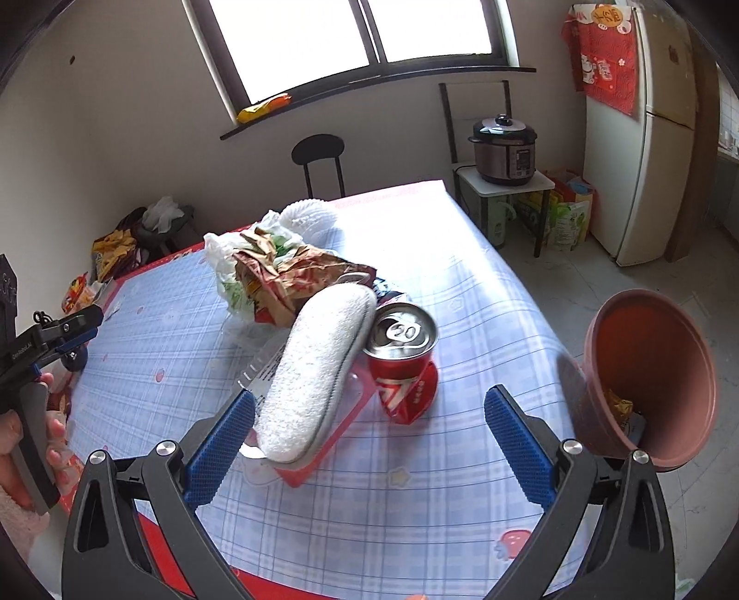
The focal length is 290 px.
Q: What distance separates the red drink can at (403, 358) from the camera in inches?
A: Approximately 7.3 in
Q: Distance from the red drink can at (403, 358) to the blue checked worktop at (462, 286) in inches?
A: Approximately 6.6 in
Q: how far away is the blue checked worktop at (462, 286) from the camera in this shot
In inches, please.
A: Approximately 12.5 in
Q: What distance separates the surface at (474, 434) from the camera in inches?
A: Approximately 8.4 in
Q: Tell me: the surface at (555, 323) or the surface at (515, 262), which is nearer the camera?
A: The surface at (555, 323)
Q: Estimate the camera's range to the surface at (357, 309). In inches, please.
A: Approximately 8.3 in
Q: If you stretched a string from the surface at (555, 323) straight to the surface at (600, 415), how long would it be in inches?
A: Approximately 38.9 in
